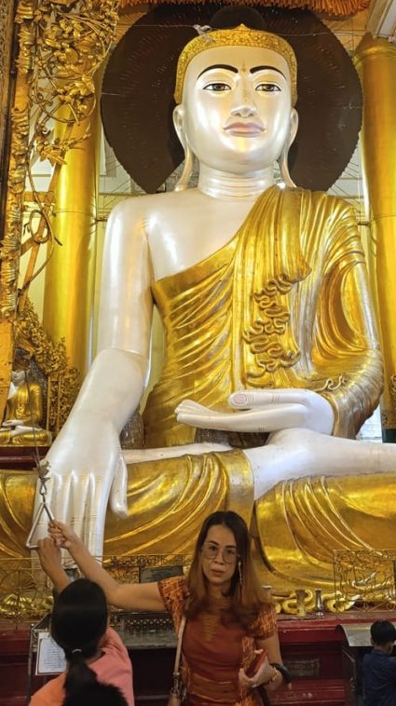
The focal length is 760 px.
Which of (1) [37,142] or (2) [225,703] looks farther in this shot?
(1) [37,142]

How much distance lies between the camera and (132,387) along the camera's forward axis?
12.1ft

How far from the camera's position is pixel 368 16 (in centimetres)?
641

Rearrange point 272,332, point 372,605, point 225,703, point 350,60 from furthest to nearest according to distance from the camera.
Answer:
point 350,60
point 272,332
point 372,605
point 225,703

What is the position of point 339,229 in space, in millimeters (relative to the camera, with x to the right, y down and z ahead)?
(850, -741, 4491)

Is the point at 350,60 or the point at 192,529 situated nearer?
the point at 192,529

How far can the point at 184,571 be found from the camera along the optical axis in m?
2.61

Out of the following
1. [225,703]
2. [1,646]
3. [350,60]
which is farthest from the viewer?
[350,60]

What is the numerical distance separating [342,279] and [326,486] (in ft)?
5.58

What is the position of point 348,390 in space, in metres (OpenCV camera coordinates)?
(0.76, 0.19, 3.79)

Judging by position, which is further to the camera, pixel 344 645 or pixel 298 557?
pixel 298 557

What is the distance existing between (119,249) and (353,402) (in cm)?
164

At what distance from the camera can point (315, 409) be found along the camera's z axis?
3580 mm

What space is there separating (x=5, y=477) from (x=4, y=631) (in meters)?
0.76

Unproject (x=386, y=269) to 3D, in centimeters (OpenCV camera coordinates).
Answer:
(150, -66, 596)

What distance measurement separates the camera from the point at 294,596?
2.65 metres

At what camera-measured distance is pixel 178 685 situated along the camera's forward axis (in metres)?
1.38

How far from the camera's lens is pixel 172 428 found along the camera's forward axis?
157 inches

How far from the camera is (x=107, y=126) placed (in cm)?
527

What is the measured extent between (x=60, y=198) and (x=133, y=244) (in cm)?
208

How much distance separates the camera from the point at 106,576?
169 centimetres

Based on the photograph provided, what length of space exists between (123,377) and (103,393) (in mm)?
186

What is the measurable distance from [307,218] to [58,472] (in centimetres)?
230
